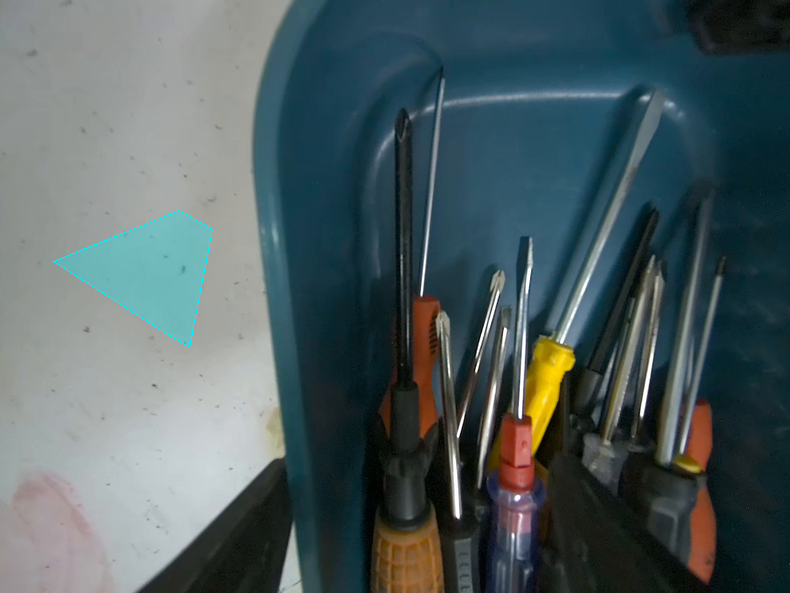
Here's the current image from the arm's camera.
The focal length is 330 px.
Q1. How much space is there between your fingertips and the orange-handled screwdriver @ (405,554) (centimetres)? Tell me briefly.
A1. 1.8 cm from the fingertips.

